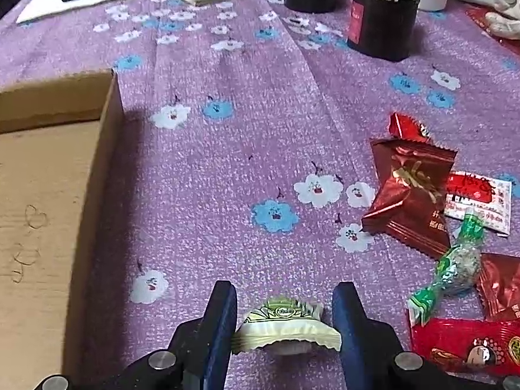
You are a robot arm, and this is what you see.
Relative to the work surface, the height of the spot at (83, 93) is 0.024 m.
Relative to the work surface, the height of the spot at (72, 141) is 0.000 m.
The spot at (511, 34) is 0.016 m above the work surface.
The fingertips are 0.033 m off the work surface.
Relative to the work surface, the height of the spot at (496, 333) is 0.023 m.
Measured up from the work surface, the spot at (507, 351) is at 0.023 m.
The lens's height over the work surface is 0.158 m.
